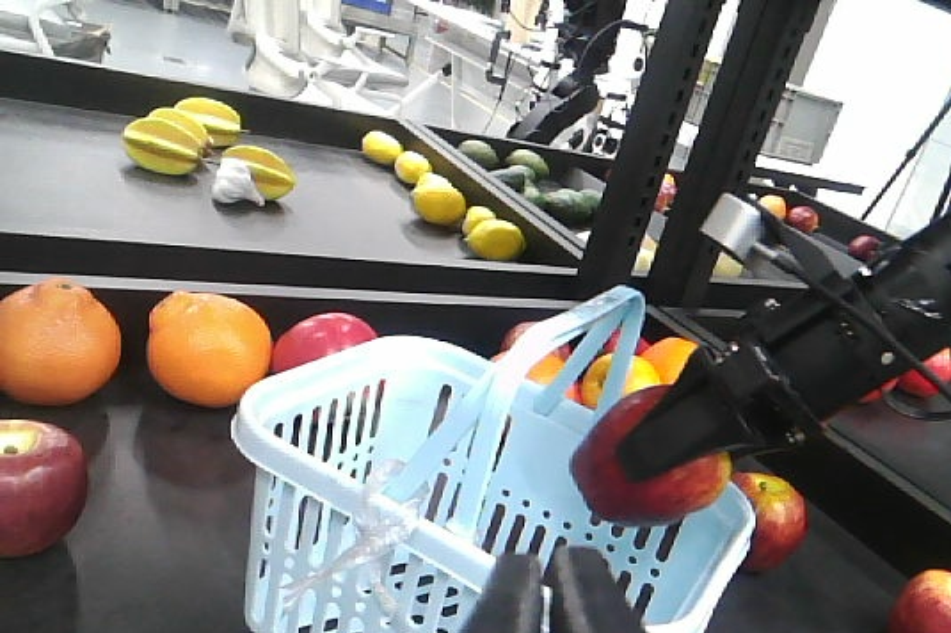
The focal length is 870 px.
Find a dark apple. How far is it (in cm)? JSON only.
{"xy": [41, 454], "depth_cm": 51.0}
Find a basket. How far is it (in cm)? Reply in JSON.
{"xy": [480, 440], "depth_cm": 38.4}
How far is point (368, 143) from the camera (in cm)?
153.4
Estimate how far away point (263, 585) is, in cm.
48.9
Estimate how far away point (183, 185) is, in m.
1.169
